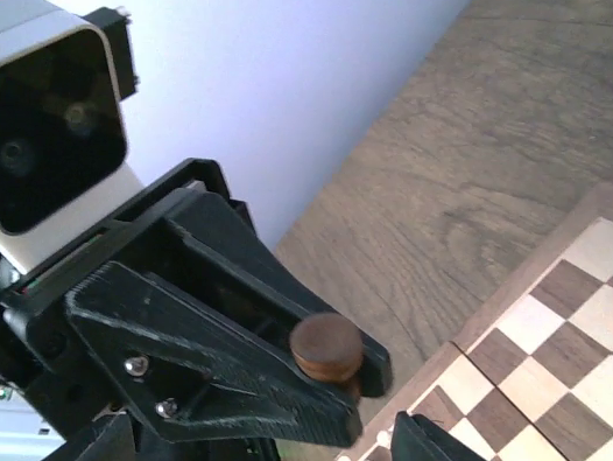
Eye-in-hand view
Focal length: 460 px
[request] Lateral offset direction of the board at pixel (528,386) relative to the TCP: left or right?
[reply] right
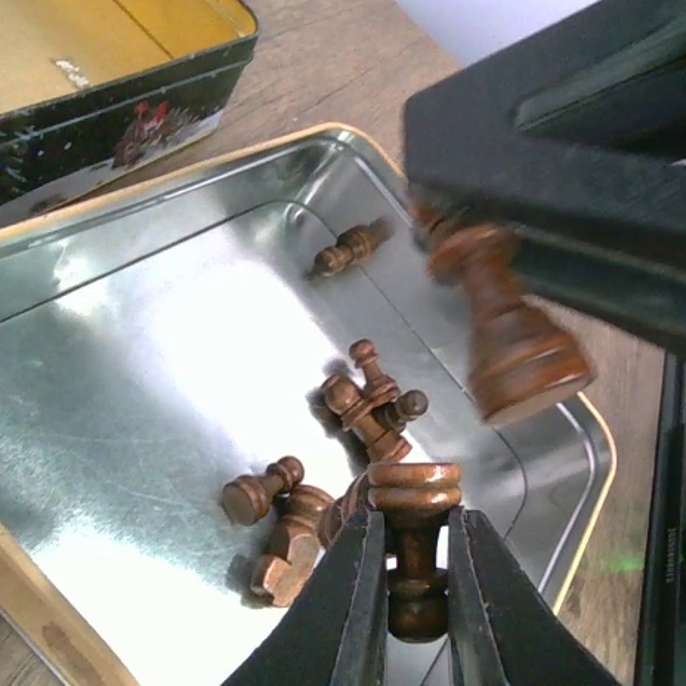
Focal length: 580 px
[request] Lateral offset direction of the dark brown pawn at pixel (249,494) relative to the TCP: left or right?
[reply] left
